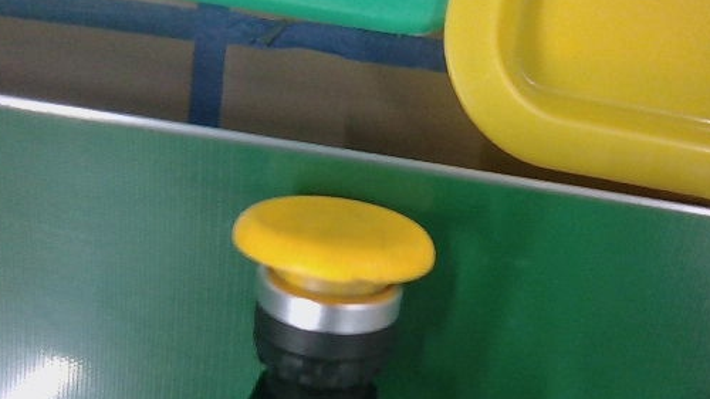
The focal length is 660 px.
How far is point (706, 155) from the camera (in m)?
0.184
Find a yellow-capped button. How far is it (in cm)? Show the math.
Location: (328, 244)
Opposite edges: (234, 235), (433, 255)
Apparent span = √((433 - 234)² + (255 - 235)²) = 200 px
Actual span ≈ 4.0 cm
Depth = focal length × actual span / apparent span = 660 × 4.0 / 200 = 13.2 cm
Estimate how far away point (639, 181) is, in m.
0.186
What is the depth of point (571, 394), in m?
0.154
